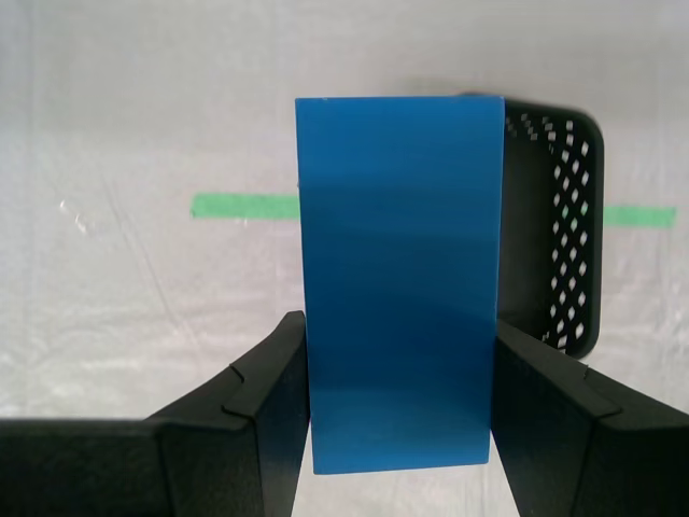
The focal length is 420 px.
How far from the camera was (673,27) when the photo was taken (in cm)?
40.6

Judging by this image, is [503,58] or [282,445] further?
[503,58]

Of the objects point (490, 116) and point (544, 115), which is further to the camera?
point (544, 115)

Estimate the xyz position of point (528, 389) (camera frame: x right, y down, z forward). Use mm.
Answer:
(31, 23, 75)

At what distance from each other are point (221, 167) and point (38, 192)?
0.427 ft

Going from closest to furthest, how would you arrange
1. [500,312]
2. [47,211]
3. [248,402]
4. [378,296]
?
[248,402] → [378,296] → [47,211] → [500,312]

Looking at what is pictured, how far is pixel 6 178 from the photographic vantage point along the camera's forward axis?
0.30 metres

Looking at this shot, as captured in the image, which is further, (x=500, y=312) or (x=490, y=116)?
(x=500, y=312)

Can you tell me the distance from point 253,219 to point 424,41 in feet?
0.69

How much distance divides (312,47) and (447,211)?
0.31 meters

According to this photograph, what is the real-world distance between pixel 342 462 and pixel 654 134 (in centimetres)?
45.4

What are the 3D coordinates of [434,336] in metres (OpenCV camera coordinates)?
(0.017, 0.015, 0.087)

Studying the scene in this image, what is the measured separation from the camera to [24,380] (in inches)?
11.57

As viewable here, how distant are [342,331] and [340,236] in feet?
0.06

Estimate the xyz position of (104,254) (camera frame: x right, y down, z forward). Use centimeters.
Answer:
(-18.2, -0.5, 30.7)

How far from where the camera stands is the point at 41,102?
12.04 inches

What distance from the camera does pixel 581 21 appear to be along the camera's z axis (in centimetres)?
38.8

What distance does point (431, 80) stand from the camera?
0.36 meters

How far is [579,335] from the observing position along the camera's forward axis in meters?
0.33

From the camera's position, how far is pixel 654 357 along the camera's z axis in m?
0.39

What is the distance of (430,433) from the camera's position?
0.09 metres

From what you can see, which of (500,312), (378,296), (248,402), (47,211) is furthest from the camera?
(500,312)

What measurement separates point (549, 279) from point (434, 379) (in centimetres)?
31.8
